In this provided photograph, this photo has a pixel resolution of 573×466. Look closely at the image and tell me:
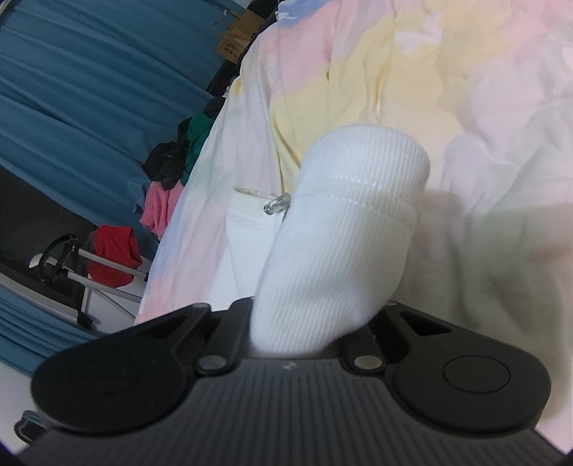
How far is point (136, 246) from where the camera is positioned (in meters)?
1.128

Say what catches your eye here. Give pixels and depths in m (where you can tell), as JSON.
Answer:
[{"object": "white ribbed cuff", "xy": [351, 233]}, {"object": "cover", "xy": [484, 108]}, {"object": "rack", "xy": [107, 260], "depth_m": 1.036}]

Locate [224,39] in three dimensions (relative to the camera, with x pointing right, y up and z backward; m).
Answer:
(-0.325, 0.894, -1.023)

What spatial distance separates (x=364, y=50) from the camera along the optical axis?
224mm

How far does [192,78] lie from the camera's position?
1279 millimetres

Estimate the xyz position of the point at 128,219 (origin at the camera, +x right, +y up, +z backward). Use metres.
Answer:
(-0.915, 0.037, -1.299)

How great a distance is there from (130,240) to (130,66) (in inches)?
38.16

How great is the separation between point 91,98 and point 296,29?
4.469 feet

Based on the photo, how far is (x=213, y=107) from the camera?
93.9cm

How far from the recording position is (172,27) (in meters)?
1.117

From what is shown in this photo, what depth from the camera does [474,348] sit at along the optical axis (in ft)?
0.172

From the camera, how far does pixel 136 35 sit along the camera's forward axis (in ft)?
3.381

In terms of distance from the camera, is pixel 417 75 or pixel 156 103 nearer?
pixel 417 75

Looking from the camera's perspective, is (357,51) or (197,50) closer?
(357,51)

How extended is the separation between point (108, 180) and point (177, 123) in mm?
505

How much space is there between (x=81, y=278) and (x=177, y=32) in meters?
1.393

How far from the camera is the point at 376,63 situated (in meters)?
0.209
